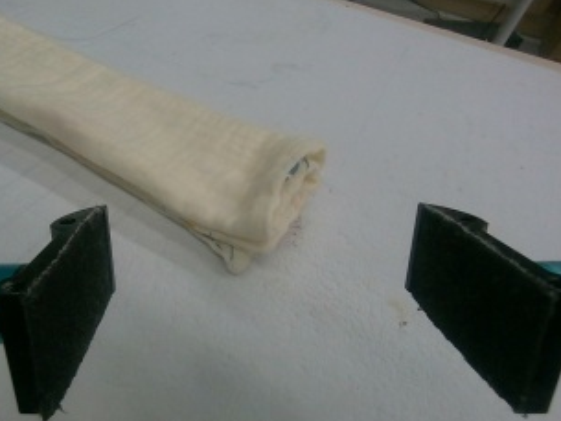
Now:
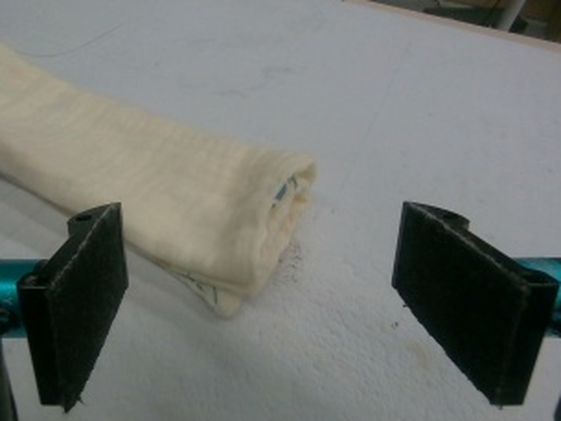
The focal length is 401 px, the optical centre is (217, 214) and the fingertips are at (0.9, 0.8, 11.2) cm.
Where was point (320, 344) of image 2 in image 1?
[315, 297]
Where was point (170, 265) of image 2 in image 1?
[194, 226]
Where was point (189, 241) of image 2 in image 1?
[213, 205]
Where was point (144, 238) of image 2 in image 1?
[174, 198]
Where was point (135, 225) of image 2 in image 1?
[166, 187]
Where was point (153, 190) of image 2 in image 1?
[182, 161]
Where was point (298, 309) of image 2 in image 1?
[298, 268]
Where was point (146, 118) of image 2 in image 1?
[177, 101]
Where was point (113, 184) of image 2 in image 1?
[147, 153]
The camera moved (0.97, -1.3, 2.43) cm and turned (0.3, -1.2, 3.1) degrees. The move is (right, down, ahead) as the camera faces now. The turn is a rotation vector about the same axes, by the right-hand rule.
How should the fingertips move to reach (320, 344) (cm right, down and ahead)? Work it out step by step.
In image 1: (315, 297)
Lens distortion: small
Corrected for the turn = (315, 297) rotated by (-0.3, 1.2, -3.1) degrees = (328, 294)
Disparity in y = 294 − 344 = -50 px
Pixels from centre = 294 − 214 = 80 px
Depth = (focal length × move down − pixels from centre × move ahead) ÷ disparity = (401 × (-1.3) − 80 × 2.43) ÷ (-50) = (-521.3 − 194.4) ÷ (-50) = -715.7 ÷ (-50) = 14.3 cm
Right of the camera = (x − centre x) × depth ÷ focal length = (320 − 217) × 14.3 ÷ 401 = 3.7 cm
Down from the camera = (y − centre y) × depth ÷ focal length = (344 − 214) × 14.3 ÷ 401 = 4.6 cm
From the fingertips = (right, down, depth) − fingertips = (3.7, 4.6, 14.3) − (0.9, 0.8, 11.2) = (2.8, 3.8, 3.1) cm
Is that point where the fingertips would close? no
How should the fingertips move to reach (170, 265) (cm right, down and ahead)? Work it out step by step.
In image 1: (194, 226)
Lens distortion: small
Corrected for the turn = (194, 226) rotated by (-0.3, 1.2, -3.1) degrees = (203, 229)
Disparity in y = 229 − 265 = -36 px
Pixels from centre = 229 − 214 = 15 px
Depth = (focal length × move down − pixels from centre × move ahead) ÷ disparity = (401 × (-1.3) − 15 × 2.43) ÷ (-36) = (-521.3 − 36.45) ÷ (-36) = -557.75 ÷ (-36) = 15.5 cm
Right of the camera = (x − centre x) × depth ÷ focal length = (170 − 217) × 15.5 ÷ 401 = -1.8 cm
Down from the camera = (y − centre y) × depth ÷ focal length = (265 − 214) × 15.5 ÷ 401 = 2.0 cm
From the fingertips = (right, down, depth) − fingertips = (-1.8, 2.0, 15.5) − (0.9, 0.8, 11.2) = (-2.7, 1.2, 4.3) cm
Is that point where the fingertips would close? no
